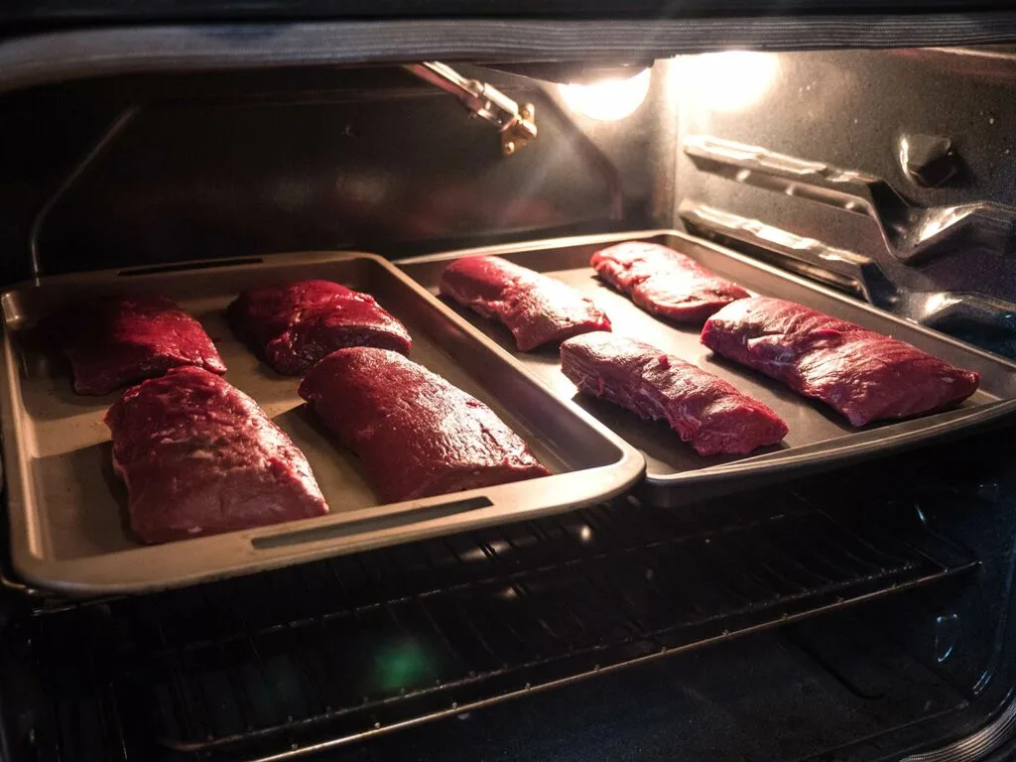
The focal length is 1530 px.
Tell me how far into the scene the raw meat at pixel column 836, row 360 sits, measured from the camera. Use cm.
100.5
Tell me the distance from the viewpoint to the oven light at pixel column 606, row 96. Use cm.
115.5
